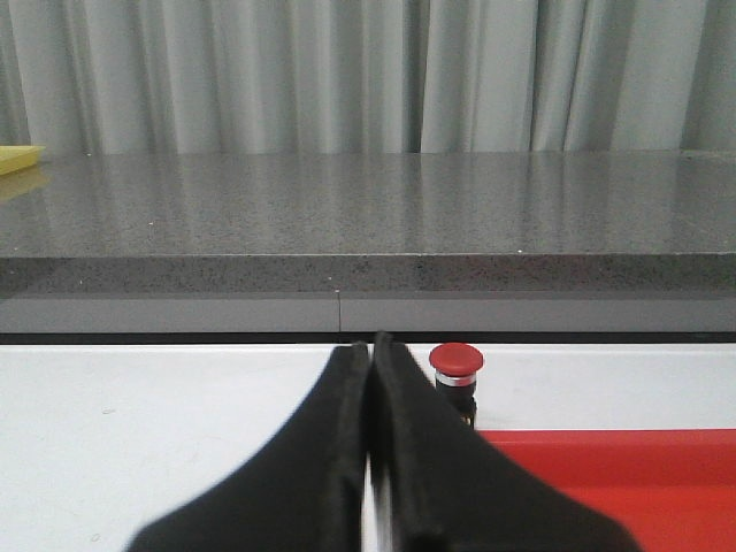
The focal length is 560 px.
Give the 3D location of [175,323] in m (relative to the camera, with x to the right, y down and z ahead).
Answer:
(-0.199, 0.075, 0.582)

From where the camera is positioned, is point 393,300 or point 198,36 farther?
point 198,36

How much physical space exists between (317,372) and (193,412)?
114 millimetres

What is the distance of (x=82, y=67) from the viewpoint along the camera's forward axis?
1116mm

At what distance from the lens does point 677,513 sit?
35.4 centimetres

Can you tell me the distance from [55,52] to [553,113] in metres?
0.976

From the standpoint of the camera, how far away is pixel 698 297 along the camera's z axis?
542 millimetres

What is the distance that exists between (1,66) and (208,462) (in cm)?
106.5

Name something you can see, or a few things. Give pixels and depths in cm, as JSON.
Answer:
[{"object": "red button", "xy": [457, 366], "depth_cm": 38.7}]

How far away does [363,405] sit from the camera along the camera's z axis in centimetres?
10.2

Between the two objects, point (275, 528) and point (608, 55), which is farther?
point (608, 55)

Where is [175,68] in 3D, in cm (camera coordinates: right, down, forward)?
(-37.2, -34.9, 108.9)

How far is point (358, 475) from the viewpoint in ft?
0.264

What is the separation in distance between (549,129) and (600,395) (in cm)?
74.9

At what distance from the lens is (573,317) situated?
57.1 cm

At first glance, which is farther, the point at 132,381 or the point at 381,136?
the point at 381,136

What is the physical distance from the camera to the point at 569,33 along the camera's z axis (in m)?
1.062

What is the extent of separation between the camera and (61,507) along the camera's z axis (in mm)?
373
